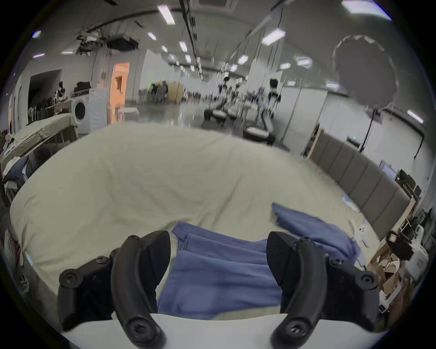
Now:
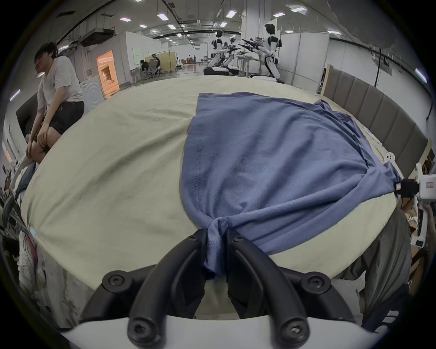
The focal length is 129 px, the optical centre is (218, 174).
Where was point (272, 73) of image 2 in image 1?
[266, 126]
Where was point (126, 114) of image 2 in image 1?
[116, 178]
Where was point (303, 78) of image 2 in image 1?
[295, 133]
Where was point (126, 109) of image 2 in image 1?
[118, 167]
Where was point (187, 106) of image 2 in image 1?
[171, 194]
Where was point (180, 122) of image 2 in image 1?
[161, 222]
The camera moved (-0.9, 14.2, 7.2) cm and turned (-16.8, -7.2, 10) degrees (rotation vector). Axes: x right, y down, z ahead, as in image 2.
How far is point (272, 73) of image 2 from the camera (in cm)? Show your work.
In image 1: (266, 126)
Lens distortion: too large to triangulate
Estimated depth ≈ 191.5 cm
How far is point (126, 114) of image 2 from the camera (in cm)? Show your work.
In image 1: (116, 178)
Lens distortion: too large to triangulate
Estimated depth ≈ 29.5 cm
